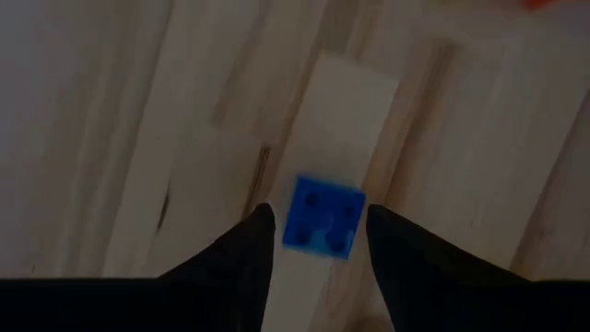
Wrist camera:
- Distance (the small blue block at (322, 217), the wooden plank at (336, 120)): 0.049 metres.
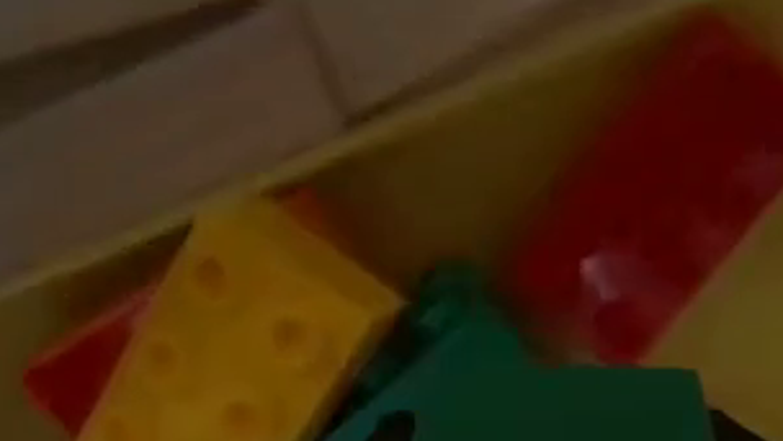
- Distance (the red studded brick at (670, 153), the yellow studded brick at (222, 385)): 0.090 metres.
